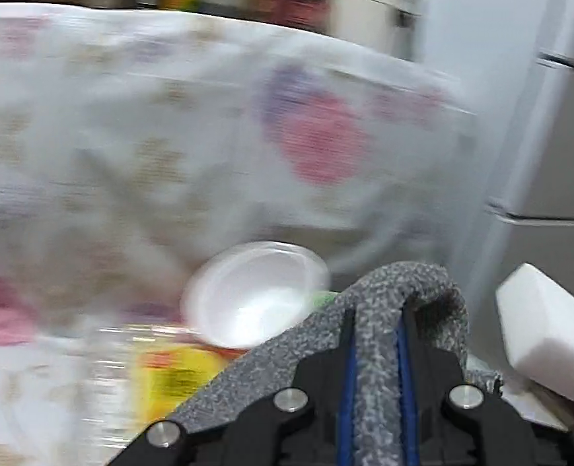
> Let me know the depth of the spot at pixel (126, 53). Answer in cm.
36.6 cm
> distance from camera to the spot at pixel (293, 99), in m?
0.453 m
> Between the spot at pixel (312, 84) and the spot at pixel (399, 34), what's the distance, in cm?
35.9 cm
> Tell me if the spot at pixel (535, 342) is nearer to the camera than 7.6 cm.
No
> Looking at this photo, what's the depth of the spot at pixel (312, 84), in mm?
458 mm
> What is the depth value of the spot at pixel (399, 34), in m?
0.693 m
